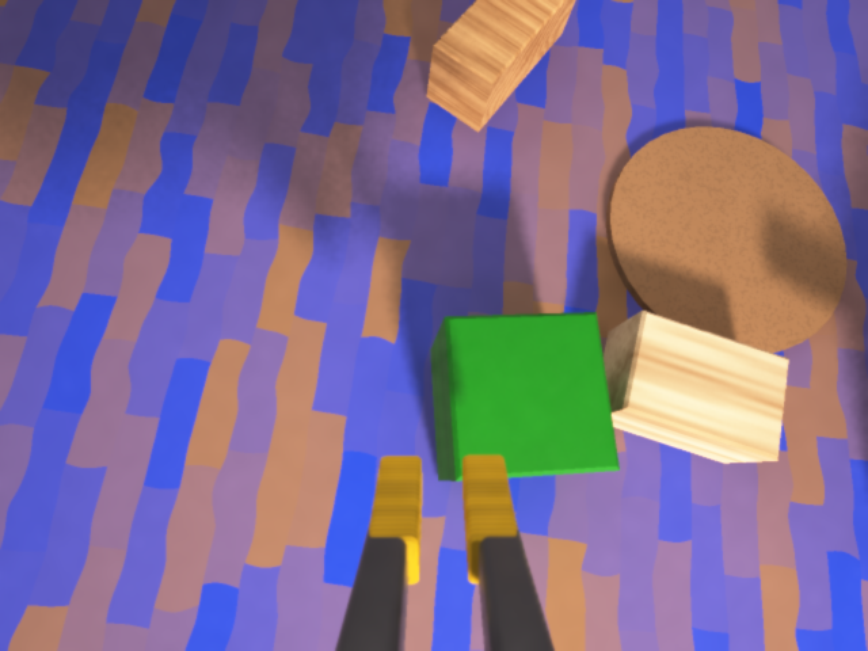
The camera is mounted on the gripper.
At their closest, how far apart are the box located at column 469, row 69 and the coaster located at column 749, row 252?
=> 5 centimetres
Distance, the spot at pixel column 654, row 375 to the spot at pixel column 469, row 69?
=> 11 centimetres
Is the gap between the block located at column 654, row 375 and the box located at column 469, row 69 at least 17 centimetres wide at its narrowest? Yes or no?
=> no
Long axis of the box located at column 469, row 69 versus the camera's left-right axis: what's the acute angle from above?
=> 54°
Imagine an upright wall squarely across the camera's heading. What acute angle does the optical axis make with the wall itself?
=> 17°
